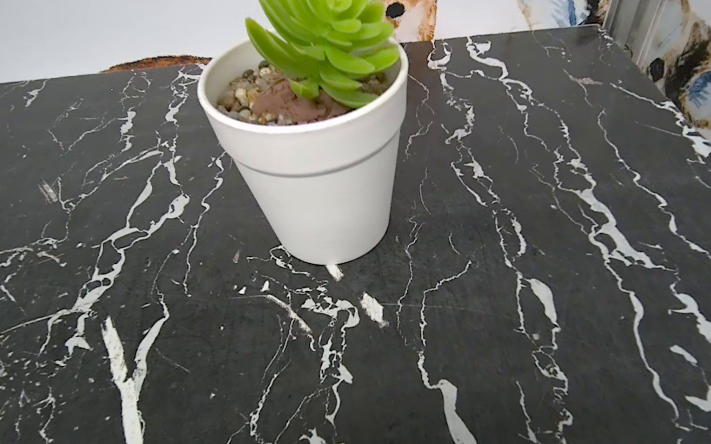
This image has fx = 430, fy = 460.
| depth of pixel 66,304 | 23.7 centimeters |
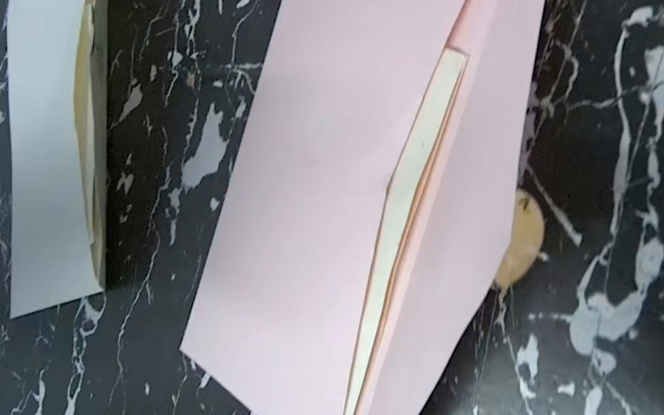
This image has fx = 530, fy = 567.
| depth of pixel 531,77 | 16.7 centimeters |
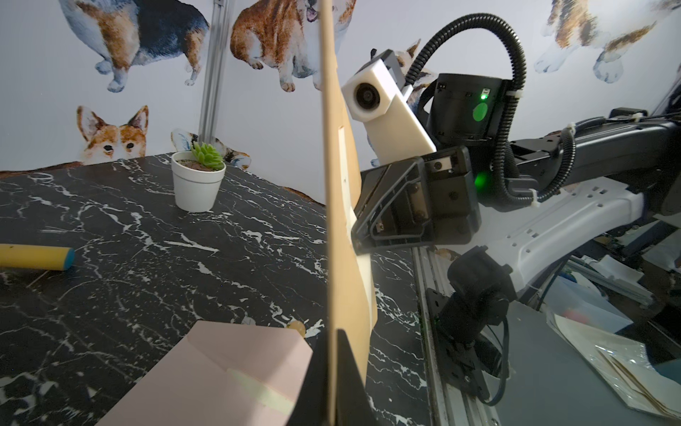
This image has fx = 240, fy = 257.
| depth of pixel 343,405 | 6.0 centimeters |
